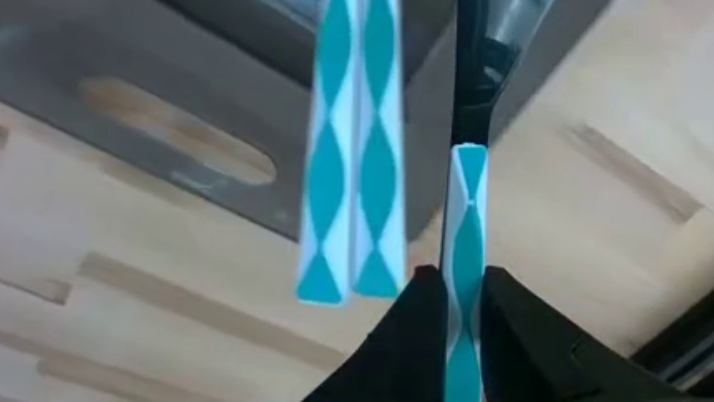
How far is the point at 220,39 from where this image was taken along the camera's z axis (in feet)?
0.695

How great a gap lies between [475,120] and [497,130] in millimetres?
125

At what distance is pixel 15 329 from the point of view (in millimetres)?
300

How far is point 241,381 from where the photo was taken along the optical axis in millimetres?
320

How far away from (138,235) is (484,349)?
213mm

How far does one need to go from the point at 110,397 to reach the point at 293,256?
15.6 cm

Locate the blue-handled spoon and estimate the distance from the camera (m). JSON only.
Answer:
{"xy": [462, 268], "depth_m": 0.101}

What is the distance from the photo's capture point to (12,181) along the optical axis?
250mm

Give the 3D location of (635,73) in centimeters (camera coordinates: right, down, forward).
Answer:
(11.4, -5.2, 20.9)

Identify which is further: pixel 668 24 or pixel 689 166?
pixel 689 166

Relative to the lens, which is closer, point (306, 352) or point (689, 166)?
point (689, 166)

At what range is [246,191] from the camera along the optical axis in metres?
0.249

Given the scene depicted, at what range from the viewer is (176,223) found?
260 millimetres

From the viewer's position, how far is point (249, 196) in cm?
25.0

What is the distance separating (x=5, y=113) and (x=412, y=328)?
0.725 ft

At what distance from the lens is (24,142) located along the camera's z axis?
0.784ft

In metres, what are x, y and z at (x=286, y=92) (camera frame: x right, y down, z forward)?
(-0.028, -0.044, 0.222)

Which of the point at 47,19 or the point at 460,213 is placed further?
the point at 47,19
